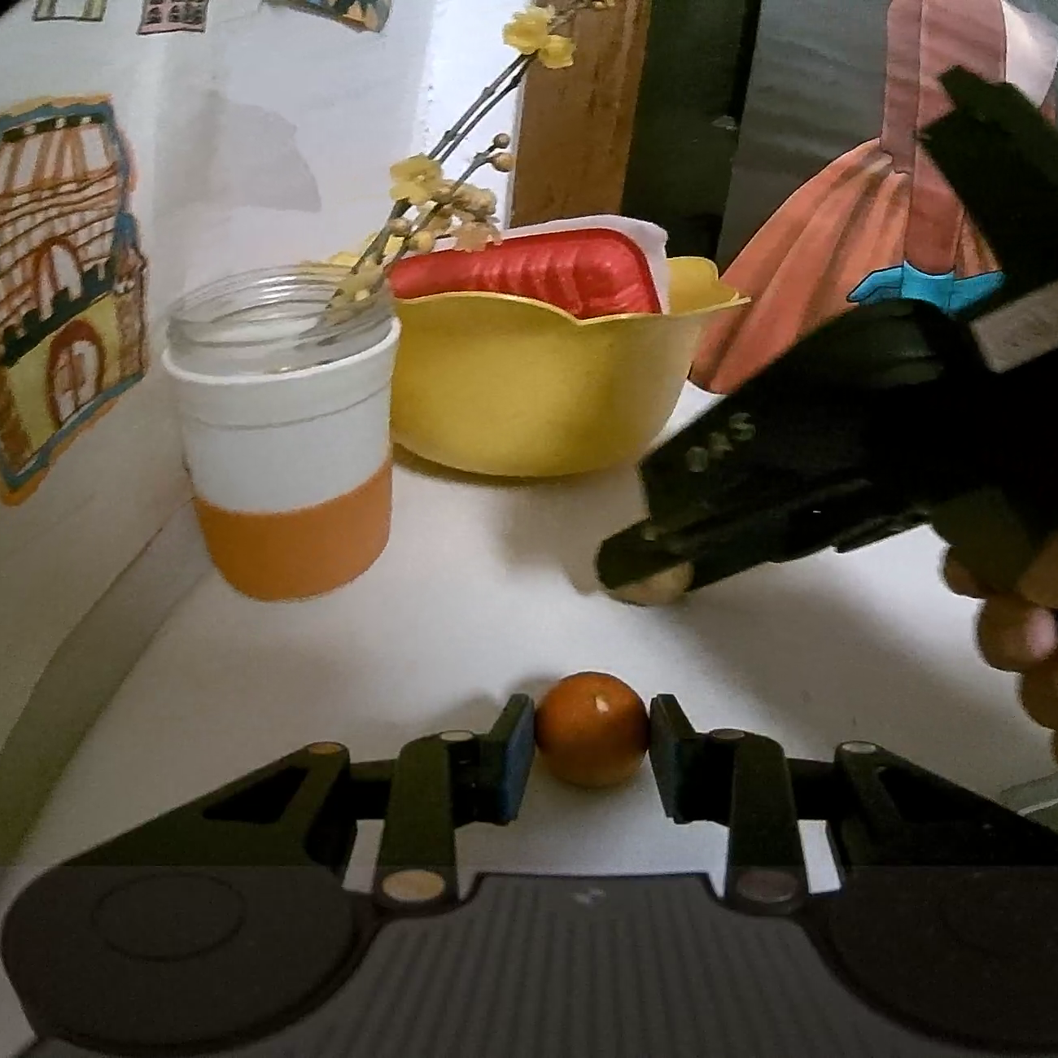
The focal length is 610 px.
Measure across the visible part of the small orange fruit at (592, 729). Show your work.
True size: about 3.2 cm
Edge pixels: (592, 671), (592, 789)
Apparent size = 789 - 671 = 118 px
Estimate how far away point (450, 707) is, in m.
0.181
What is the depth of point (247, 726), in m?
0.160
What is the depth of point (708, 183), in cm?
52.1
